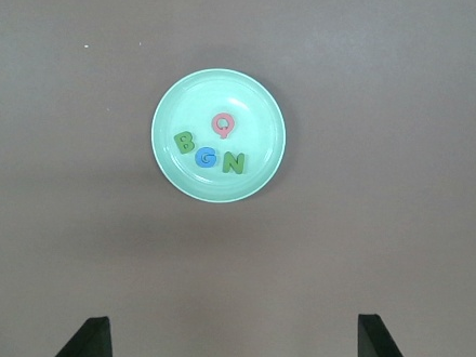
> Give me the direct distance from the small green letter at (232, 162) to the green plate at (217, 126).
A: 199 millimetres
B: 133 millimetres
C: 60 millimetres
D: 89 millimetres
C
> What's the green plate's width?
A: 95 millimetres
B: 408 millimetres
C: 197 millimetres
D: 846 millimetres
C
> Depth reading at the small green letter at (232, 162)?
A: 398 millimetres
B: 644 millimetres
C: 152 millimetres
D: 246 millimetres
B
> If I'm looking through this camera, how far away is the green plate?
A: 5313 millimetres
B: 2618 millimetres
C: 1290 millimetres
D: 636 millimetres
D
